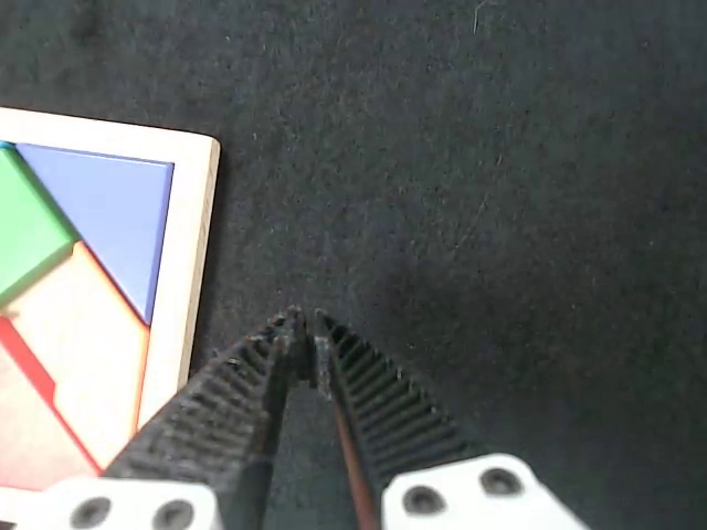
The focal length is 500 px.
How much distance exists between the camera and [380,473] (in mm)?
82

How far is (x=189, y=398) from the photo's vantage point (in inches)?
3.78

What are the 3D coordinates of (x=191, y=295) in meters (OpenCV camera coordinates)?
(-0.047, 0.011, 0.151)

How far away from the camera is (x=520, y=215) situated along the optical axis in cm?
15.1

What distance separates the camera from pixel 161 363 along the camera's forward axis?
0.495ft

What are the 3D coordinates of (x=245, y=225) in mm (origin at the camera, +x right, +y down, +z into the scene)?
(-31, -10, 153)

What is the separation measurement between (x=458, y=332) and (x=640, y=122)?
83mm

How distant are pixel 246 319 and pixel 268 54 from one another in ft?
0.266

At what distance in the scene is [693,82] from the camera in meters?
0.150

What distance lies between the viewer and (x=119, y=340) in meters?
0.152

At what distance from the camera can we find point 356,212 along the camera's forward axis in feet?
0.500

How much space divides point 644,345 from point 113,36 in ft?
0.609

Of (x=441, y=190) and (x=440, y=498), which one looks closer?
(x=440, y=498)

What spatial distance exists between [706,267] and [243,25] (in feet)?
0.514

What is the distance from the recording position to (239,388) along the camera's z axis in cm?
9.9

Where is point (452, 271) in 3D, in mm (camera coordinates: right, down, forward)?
(32, 4, 151)

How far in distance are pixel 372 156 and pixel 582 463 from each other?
11.1 cm

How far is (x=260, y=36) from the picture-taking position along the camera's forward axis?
6.05 inches

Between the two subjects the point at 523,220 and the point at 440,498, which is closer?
the point at 440,498

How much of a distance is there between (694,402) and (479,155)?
0.097 m

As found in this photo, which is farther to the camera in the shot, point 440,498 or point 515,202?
point 515,202
